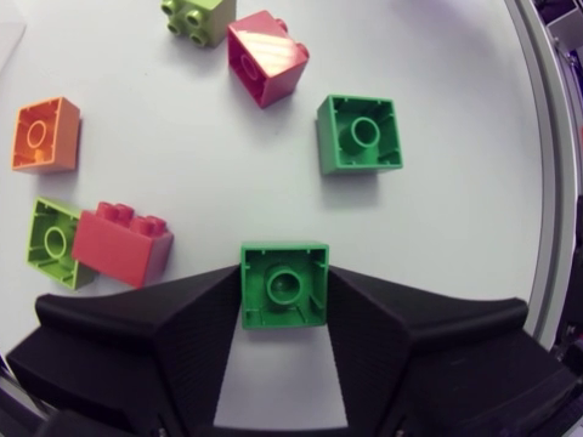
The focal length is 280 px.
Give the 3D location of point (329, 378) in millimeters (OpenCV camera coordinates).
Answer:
(21, 86, 129)

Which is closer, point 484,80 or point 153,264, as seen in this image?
point 153,264

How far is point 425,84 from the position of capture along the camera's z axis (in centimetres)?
14.0

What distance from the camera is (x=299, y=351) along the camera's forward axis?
0.413 feet

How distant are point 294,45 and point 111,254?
0.343 ft

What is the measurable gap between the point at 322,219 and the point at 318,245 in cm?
3.3

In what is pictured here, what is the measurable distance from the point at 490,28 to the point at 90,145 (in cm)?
32.3

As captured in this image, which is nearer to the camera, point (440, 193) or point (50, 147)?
point (50, 147)

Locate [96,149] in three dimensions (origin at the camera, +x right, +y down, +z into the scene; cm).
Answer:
(-9.4, -3.2, 10.6)

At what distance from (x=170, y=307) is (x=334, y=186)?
0.10 metres

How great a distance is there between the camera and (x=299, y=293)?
9.3cm

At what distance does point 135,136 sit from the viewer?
110 millimetres

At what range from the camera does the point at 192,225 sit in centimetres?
11.6

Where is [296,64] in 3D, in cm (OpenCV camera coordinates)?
(0.3, -5.9, 9.4)

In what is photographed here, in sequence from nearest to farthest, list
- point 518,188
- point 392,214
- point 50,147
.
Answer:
point 50,147, point 392,214, point 518,188

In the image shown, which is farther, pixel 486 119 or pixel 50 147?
pixel 486 119

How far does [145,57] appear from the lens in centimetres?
10.9

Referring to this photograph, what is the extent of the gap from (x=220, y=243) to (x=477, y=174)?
0.523 feet

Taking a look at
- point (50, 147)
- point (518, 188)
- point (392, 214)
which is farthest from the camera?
point (518, 188)

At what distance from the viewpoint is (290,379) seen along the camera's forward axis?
0.12m

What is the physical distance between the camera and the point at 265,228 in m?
0.12

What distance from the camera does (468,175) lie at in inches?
5.72

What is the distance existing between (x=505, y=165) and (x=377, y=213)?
12.2 centimetres
